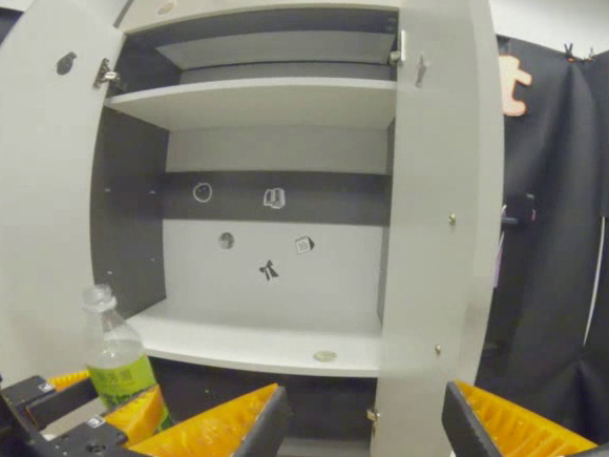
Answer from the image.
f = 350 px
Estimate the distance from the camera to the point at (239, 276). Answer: 29.2 in
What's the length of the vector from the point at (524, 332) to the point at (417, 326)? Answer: 36.1 in
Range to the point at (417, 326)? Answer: 10.5 in
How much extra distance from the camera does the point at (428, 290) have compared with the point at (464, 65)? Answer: 2.7 in
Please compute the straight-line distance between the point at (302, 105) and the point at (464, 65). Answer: 15.2 in
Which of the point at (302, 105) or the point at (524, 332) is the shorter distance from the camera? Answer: the point at (302, 105)
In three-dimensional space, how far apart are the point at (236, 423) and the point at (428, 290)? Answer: 7.4 in
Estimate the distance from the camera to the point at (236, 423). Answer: 4.1 in
